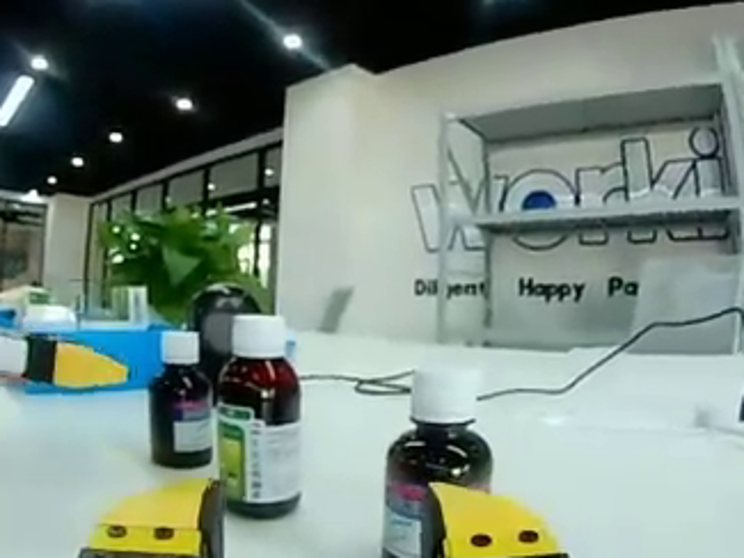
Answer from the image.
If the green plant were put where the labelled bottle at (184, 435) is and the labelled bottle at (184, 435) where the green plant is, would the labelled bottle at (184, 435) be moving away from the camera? yes
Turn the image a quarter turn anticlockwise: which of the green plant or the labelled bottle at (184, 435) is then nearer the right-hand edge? the labelled bottle
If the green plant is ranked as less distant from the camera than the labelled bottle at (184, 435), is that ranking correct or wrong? wrong
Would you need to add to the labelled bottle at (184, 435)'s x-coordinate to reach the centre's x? yes
